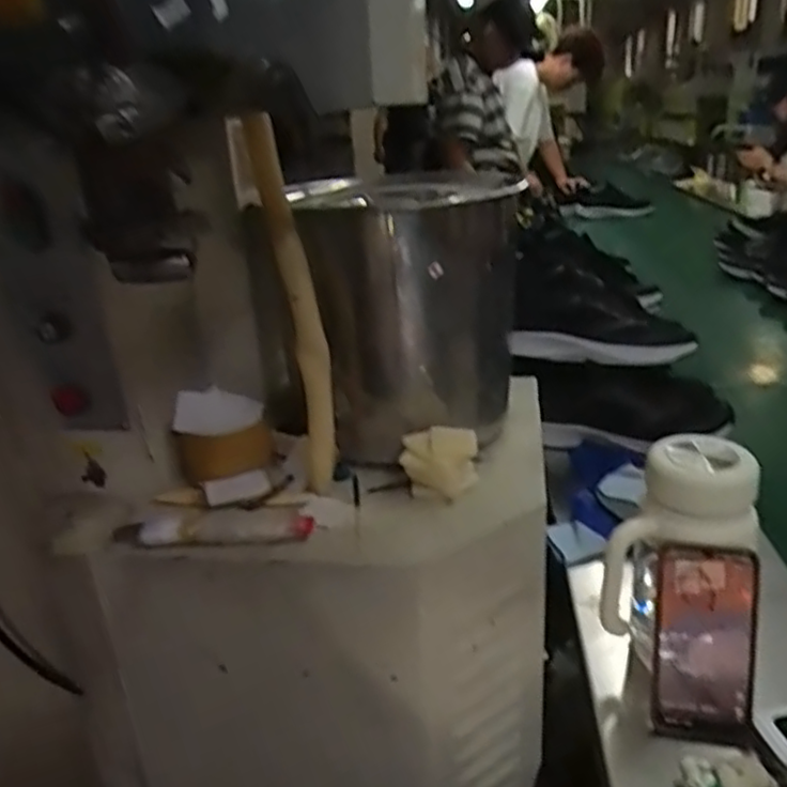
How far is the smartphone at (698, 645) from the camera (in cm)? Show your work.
Edges: (710, 547), (700, 741)
Actual span across the view: about 15.9 cm
Apparent span = sqrt((710 - 700)^2 + (741 - 547)^2) = 194 px
Focal length: about 720 px
Distance from the camera = focal length * actual span / apparent span = 720 * 15.9 / 194 = 59.0 cm
